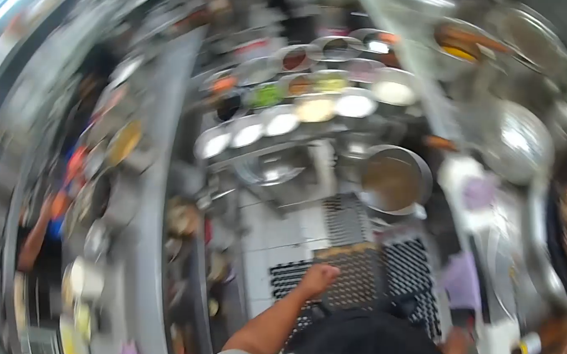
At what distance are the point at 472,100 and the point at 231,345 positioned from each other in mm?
976

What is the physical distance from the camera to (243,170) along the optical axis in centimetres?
120.2

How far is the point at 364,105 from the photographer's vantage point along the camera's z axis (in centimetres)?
75.4

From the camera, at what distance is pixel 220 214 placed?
1.329 meters

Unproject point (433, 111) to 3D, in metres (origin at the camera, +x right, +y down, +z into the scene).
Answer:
(0.458, -0.217, 0.686)

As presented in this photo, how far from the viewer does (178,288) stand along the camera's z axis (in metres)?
0.944

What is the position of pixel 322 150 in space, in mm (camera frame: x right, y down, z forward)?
(174, -120, 1136)

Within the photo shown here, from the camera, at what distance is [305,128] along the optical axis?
32.02 inches

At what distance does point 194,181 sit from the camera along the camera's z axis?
1095 millimetres

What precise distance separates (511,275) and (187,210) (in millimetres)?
1114

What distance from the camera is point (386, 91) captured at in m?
0.710

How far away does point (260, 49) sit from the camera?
1.981 meters

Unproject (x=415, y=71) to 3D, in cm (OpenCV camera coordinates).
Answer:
(42.9, -37.1, 73.0)

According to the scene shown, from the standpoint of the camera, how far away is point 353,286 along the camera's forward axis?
1.227 meters

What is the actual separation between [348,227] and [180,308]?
3.144 feet
